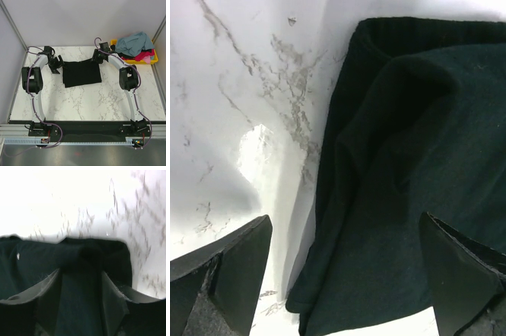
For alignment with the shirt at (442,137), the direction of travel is right.
